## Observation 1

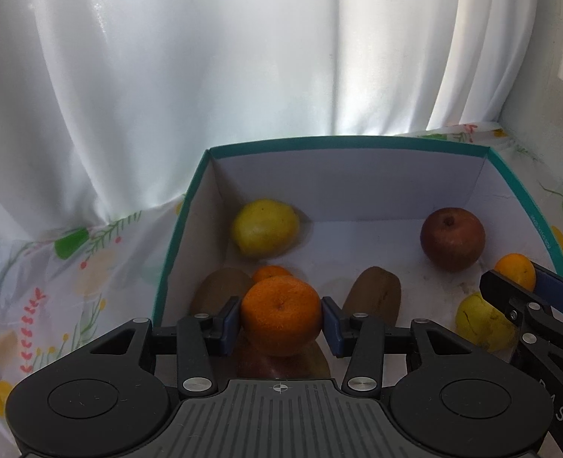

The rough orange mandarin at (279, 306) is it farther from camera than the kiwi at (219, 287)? No
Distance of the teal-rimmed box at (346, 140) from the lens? 23.0 centimeters
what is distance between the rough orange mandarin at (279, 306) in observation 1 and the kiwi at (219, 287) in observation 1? 7.6 centimeters
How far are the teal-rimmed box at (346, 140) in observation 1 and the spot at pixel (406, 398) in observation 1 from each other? 21.4 centimeters
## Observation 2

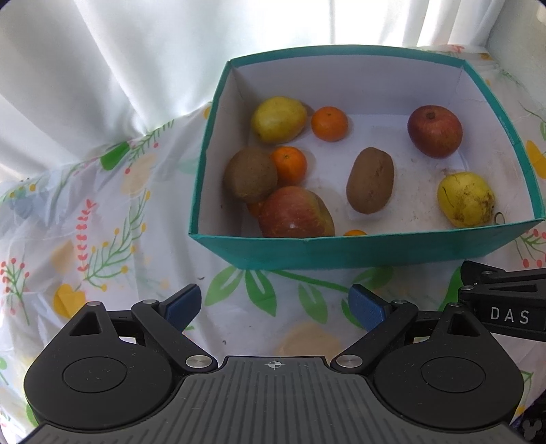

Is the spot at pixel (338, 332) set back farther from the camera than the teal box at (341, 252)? Yes
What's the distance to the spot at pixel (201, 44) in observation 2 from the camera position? 26.5 centimeters
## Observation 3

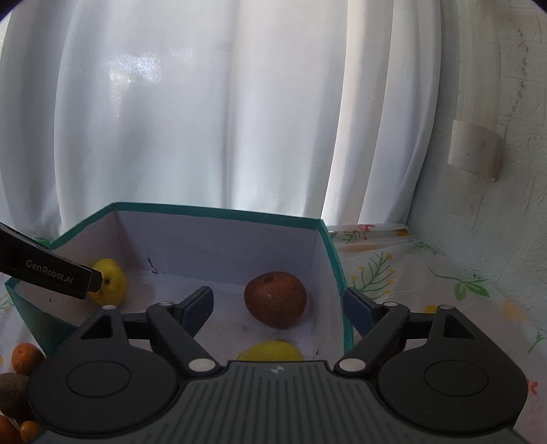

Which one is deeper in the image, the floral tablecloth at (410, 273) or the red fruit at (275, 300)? The floral tablecloth
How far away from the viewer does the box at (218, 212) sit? 30.2 centimeters
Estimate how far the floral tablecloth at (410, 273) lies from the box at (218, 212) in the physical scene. 32.0 centimeters
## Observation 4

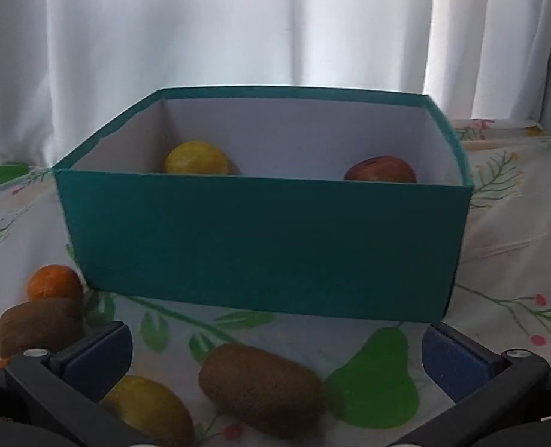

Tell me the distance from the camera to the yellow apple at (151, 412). 18.2 centimeters
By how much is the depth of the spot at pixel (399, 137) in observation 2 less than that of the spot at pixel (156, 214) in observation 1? 5.7 centimeters
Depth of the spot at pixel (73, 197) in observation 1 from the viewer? 28.2 centimeters
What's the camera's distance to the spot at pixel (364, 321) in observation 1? 9.7 centimeters
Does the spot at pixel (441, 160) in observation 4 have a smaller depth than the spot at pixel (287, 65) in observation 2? No
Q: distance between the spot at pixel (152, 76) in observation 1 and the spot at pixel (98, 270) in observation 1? 23.3 centimeters
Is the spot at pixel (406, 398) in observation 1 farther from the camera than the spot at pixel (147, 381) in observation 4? No
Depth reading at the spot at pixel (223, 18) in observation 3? 27.4 centimeters
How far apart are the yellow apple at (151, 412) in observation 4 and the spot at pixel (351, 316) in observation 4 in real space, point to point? 16.8 centimeters
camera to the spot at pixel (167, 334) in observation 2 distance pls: 7.2 centimeters
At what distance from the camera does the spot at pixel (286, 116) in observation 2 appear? 26.4 centimeters
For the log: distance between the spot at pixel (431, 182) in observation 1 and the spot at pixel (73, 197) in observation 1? 42.0 centimeters
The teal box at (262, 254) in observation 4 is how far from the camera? 28.8 centimeters
